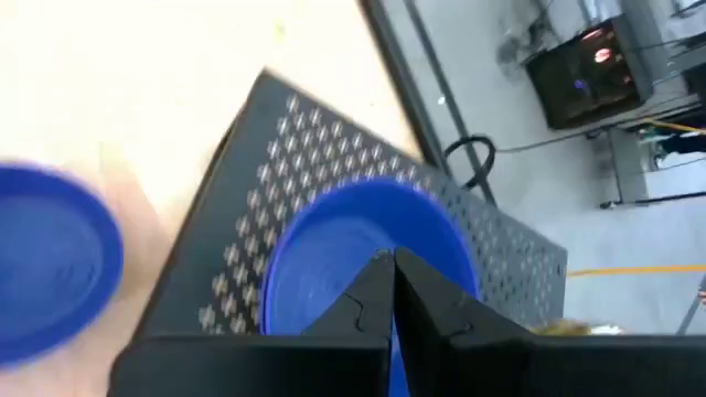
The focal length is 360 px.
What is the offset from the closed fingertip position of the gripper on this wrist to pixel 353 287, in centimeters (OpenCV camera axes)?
(-1.1, 0.0, -3.2)

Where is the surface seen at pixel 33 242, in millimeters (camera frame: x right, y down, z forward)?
(-222, 28, 245)

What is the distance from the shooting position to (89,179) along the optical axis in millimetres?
272

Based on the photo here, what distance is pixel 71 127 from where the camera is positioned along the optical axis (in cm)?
27.0

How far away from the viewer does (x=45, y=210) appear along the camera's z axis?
0.25 m

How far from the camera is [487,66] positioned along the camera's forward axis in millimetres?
2018

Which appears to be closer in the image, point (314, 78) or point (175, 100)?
point (175, 100)

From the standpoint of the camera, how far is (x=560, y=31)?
2.22m

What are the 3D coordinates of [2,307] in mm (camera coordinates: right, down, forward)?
(-230, 69, 233)

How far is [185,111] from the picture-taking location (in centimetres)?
31.5

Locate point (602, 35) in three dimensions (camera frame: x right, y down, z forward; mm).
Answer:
(1369, -914, 1943)

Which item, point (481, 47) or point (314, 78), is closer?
point (314, 78)

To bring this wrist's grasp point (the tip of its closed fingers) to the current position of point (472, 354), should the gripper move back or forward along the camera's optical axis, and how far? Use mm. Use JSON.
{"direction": "back", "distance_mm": 58}

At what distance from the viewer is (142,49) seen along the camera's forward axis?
305 millimetres

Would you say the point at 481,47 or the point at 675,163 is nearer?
the point at 481,47

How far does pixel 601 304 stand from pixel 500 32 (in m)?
1.82

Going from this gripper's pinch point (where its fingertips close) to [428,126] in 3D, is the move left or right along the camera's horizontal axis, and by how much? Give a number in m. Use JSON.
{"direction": "right", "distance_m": 0.087}

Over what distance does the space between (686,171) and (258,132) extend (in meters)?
3.86

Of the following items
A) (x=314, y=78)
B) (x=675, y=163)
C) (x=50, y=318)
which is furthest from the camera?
(x=675, y=163)

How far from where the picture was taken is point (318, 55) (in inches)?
15.86

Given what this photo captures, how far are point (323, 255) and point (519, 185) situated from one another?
200.9 centimetres

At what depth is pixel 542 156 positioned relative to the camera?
83.94 inches

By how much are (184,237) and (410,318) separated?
5.33 inches

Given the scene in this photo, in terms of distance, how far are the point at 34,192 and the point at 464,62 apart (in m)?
2.00

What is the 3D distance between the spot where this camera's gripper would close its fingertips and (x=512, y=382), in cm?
6.9

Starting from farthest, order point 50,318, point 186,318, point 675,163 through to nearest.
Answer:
1. point 675,163
2. point 50,318
3. point 186,318

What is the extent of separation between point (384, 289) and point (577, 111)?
2.54 metres
